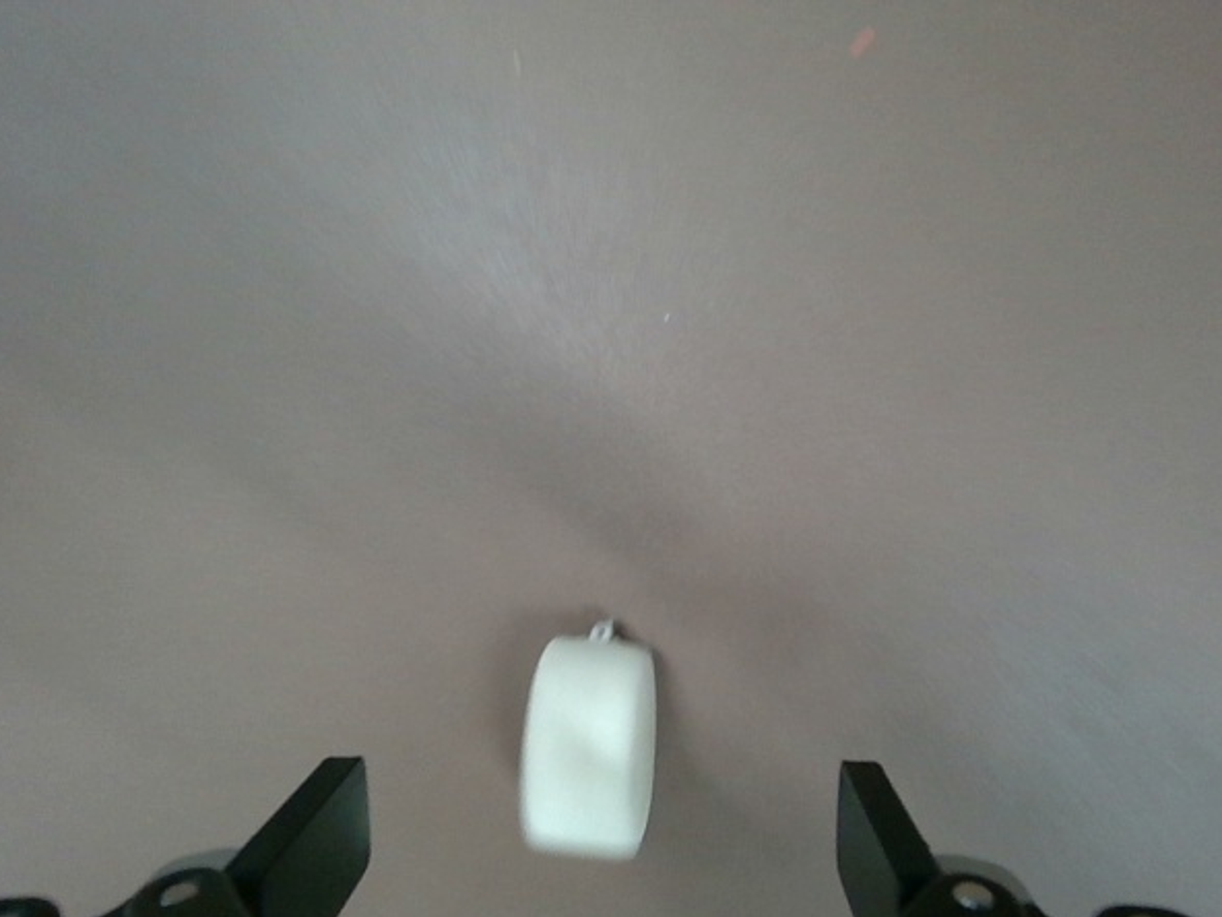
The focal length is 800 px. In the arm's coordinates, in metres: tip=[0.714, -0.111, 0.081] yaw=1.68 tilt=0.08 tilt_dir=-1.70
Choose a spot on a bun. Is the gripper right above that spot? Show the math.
Bun: at (591, 744)
Going straight down, the gripper lands at: (636, 702)
Gap right in the image: about -0.012 m
Gap up in the image: about -0.011 m
Image right, in the arm's axes = (cos(yaw), sin(yaw)) = (cos(1.68), sin(1.68)) = (-0.109, 0.994)
Image up, in the arm's axes = (-sin(yaw), cos(yaw)) = (-0.994, -0.109)
Move = gap right * image right + gap up * image up = -0.012 * (-0.109, 0.994) + (-0.011) * (-0.994, -0.109) = (0.012, -0.011) m
Target = tip + move = (0.714, -0.111) + (0.012, -0.011) = (0.726, -0.122) m
Length of the move = sqrt(0.012^2 + (-0.011)^2) = 0.016 m
Lined up (within 0.02 m)? 0.016 < 0.02, so yes
